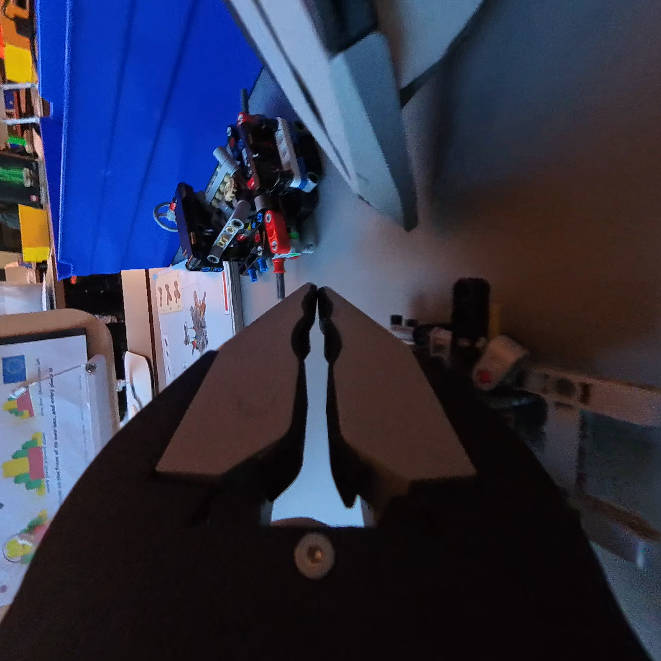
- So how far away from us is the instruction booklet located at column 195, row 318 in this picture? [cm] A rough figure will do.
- ~31 centimetres.
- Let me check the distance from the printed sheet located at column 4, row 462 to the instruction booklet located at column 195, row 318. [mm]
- ~295 millimetres.
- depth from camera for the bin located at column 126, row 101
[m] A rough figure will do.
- ~0.19 metres.
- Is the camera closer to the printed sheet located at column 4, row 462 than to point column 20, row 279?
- Yep.
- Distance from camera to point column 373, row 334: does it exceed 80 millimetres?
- Yep.
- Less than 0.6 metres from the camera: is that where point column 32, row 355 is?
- Yep.
